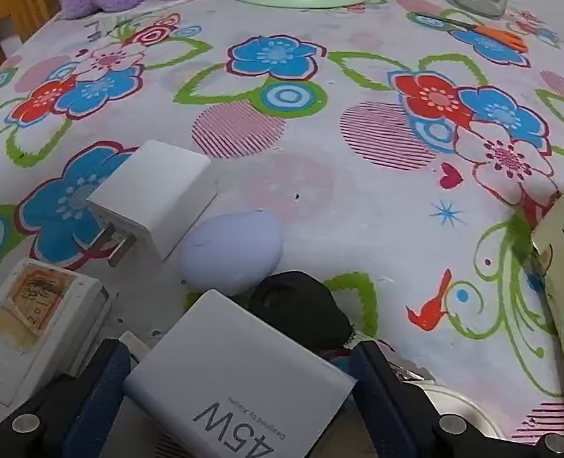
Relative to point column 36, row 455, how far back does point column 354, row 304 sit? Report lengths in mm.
around 87 millimetres
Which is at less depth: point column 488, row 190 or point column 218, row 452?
point column 218, row 452
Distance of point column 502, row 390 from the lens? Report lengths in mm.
around 120 millimetres
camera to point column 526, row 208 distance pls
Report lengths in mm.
around 177 millimetres
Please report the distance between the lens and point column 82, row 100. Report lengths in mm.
around 249 millimetres
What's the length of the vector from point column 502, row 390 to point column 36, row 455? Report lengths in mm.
around 150 millimetres
